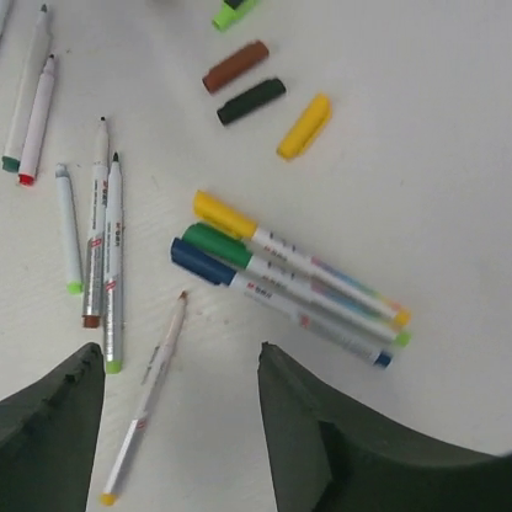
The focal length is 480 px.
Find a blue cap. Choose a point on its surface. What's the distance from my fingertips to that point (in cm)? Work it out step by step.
Where the fingertips would meet: at (181, 355), depth ≈ 14.9 cm
Blue cap: at (186, 255), depth ≈ 28.1 cm
Ahead = object depth − fingertip depth = 28.1 − 14.9 = 13.2 cm
Right of the fingertips ≈ 0.1 cm
Down from the fingertips ≈ -4.3 cm
Distance = √(ahead² + right² + down²) = √(13.2² + 0.1² + (-4.3)²) = 13.9 cm
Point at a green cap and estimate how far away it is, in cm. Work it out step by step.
Pixel: (207, 239)
Edge pixels: (188, 229), (249, 259)
Span in pixels = √((249 − 188)² + (259 − 229)²) = 68 px
True span ≈ 4.0 cm
Depth = focal length × true span / span in pixels = 480 × 4.0 / 68 = 28.2 cm
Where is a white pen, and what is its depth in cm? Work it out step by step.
Pixel: (153, 382)
Edge pixels: (106, 505), (186, 292)
Span in pixels = √((186 − 106)² + (505 − 292)²) = 228 px
True span ≈ 13.4 cm
Depth = focal length × true span / span in pixels = 480 × 13.4 / 228 = 28.2 cm
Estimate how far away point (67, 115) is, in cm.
30.5
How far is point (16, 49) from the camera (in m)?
0.31
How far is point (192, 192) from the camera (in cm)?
29.3
